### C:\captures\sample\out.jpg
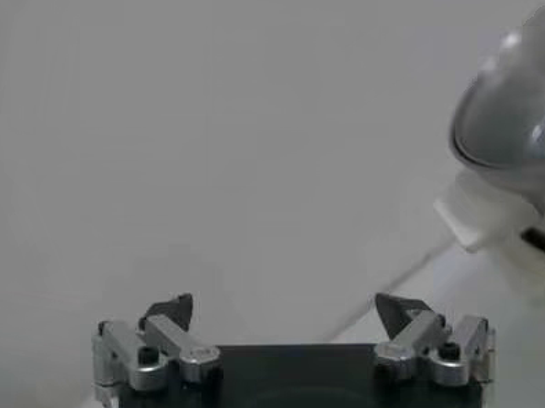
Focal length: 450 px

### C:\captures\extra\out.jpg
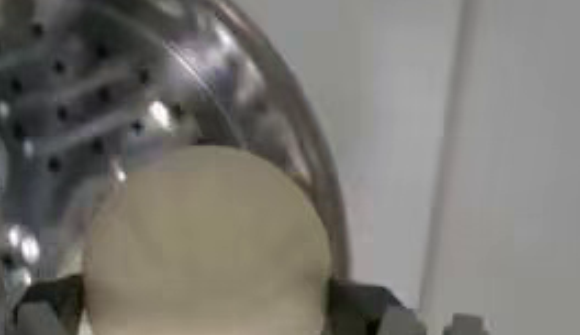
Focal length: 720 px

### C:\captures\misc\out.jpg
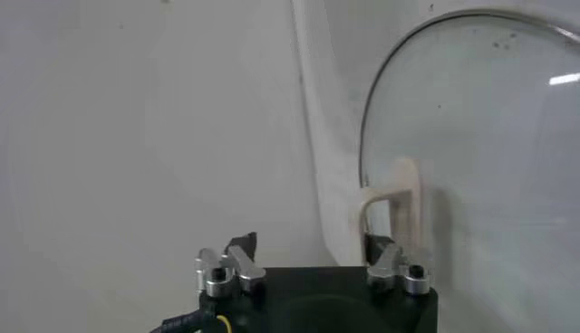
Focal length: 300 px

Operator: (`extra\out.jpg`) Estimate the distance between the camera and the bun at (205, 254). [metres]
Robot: About 0.226 m.
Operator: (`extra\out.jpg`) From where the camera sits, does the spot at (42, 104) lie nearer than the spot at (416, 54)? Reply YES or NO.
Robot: YES
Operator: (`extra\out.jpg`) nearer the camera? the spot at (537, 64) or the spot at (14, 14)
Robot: I'd say the spot at (14, 14).
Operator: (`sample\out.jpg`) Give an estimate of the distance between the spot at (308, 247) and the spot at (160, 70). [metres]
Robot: Best guess: 0.320 m.
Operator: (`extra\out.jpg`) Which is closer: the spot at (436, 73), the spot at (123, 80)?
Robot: Closer: the spot at (123, 80)
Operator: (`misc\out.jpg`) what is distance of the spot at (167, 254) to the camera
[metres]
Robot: 0.587 m, roughly.
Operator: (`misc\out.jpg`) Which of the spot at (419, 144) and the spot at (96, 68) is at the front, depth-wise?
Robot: The spot at (419, 144) is nearer.
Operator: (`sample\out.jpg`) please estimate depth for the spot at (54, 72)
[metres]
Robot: 0.589 m from the camera.
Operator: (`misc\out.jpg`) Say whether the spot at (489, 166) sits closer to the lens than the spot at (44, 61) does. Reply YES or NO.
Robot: YES
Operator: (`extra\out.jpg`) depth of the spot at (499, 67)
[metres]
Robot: 0.622 m from the camera.
